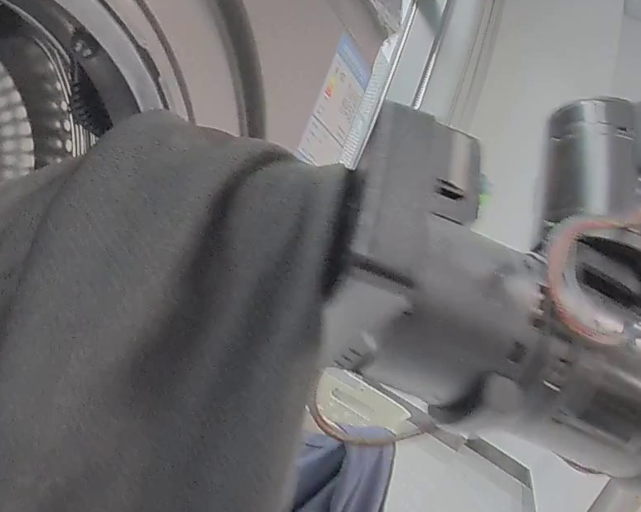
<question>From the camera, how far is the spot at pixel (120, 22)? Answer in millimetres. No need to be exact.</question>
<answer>The camera sees the spot at pixel (120, 22) at a depth of 189 millimeters.</answer>
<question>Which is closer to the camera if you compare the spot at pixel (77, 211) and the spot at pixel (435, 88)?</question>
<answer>In the comparison between the spot at pixel (77, 211) and the spot at pixel (435, 88), the closer to the camera is the spot at pixel (77, 211).</answer>
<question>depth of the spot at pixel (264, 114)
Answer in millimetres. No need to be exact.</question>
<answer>The photo places the spot at pixel (264, 114) at a depth of 296 millimeters.</answer>
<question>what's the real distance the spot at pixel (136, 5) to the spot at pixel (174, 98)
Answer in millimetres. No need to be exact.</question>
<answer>From the spot at pixel (136, 5) to the spot at pixel (174, 98) it is 56 millimeters.</answer>
